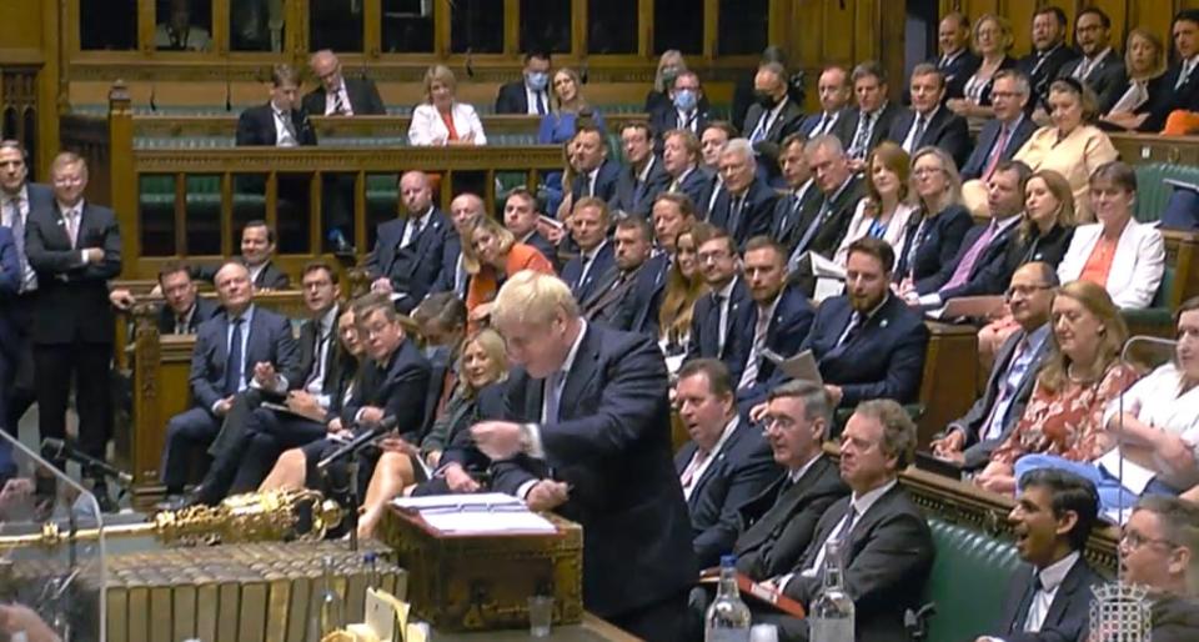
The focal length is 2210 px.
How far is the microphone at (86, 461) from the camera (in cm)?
750.2
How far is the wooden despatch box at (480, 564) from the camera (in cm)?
410.5
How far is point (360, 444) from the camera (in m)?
4.695
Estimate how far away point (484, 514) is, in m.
4.270
